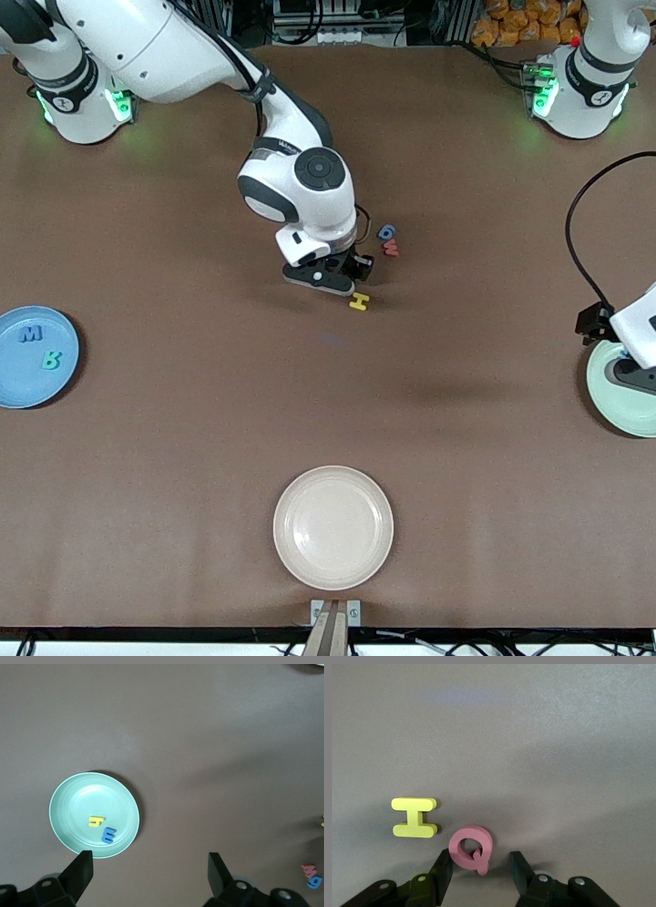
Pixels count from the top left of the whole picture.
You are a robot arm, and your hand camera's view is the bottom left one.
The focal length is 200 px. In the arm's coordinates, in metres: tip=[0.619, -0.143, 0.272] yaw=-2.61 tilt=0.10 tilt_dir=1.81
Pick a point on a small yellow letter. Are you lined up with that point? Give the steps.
Small yellow letter: pixel (95, 821)
Spot straight below the gripper: (162, 792)
Gap right in the picture: about -0.154 m
Gap up in the picture: about -0.064 m
Picture right, in the arm's axes = (cos(yaw), sin(yaw)) = (cos(-2.61), sin(-2.61)) = (-0.862, -0.507)
Picture up, in the arm's axes = (-sin(yaw), cos(yaw)) = (0.507, -0.862)
Move = gap right * picture right + gap up * picture up = -0.154 * (-0.862, -0.507) + (-0.064) * (0.507, -0.862) = (0.100, 0.133) m
New position = tip + move = (0.619, -0.143) + (0.100, 0.133) = (0.719, -0.010) m
Distance to move = sqrt(0.100^2 + 0.133^2) = 0.166 m
Lined up (within 0.02 m)? 0.166 >= 0.02, so no
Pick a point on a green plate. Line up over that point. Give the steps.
Green plate: pixel (76, 795)
Spot straight below the gripper: (162, 792)
Gap right in the picture: about -0.193 m
Gap up in the picture: about -0.003 m
Picture right, in the arm's axes = (cos(yaw), sin(yaw)) = (cos(-2.61), sin(-2.61)) = (-0.862, -0.507)
Picture up, in the arm's axes = (-sin(yaw), cos(yaw)) = (0.507, -0.862)
Move = gap right * picture right + gap up * picture up = -0.193 * (-0.862, -0.507) + (-0.003) * (0.507, -0.862) = (0.165, 0.100) m
New position = tip + move = (0.619, -0.143) + (0.165, 0.100) = (0.784, -0.043) m
Distance to move = sqrt(0.165^2 + 0.100^2) = 0.193 m
Lined up before moving (within 0.02 m)? 0.193 >= 0.02, so no
